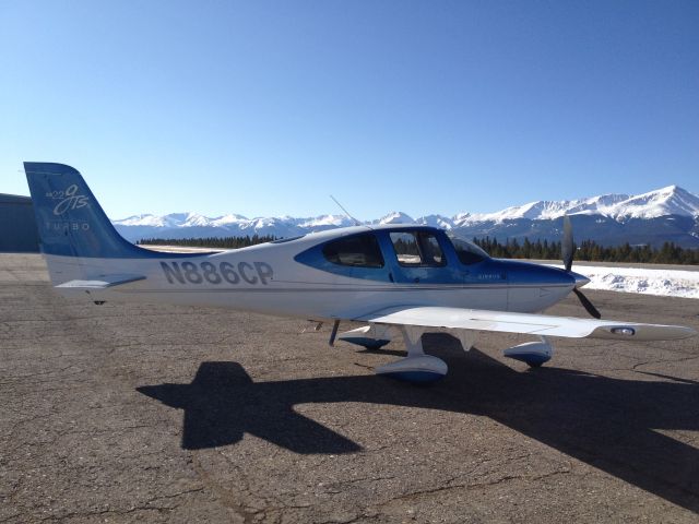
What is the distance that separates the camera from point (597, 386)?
22.5 ft

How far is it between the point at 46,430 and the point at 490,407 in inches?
191

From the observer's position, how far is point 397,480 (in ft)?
13.1

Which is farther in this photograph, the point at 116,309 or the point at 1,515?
the point at 116,309

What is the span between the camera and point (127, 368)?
24.1 feet

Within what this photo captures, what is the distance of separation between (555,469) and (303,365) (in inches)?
171

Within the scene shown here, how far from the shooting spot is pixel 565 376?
7484 millimetres

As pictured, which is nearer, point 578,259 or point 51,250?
point 51,250

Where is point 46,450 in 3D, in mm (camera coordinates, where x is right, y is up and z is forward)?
(-2720, -1691, 4430)

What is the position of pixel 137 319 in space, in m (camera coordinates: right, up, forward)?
(-5.20, -1.40, 12.09)

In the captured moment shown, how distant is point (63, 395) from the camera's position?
6.00 meters

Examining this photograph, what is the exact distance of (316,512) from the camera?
138 inches

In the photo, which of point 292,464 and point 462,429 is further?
point 462,429

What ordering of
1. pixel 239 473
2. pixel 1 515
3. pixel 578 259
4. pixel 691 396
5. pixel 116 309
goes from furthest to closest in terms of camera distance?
pixel 578 259, pixel 116 309, pixel 691 396, pixel 239 473, pixel 1 515

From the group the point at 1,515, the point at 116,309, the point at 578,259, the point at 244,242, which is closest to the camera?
the point at 1,515

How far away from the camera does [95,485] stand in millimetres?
3820

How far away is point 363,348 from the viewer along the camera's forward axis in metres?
9.16

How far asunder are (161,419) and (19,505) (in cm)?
182

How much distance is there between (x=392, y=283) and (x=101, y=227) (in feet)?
14.8

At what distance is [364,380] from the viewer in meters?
7.10

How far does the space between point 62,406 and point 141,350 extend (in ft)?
9.76

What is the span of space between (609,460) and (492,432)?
1093 millimetres

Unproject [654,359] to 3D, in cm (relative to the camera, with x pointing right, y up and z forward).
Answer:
(525, -168, 849)
